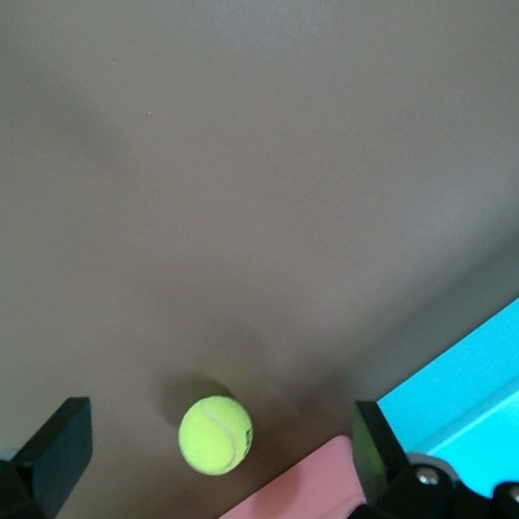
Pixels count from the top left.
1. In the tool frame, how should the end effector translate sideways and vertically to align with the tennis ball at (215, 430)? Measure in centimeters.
Left 2.1 cm, then down 11.8 cm.
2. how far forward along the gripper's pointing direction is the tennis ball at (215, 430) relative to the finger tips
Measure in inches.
Approximately 7.9 in.
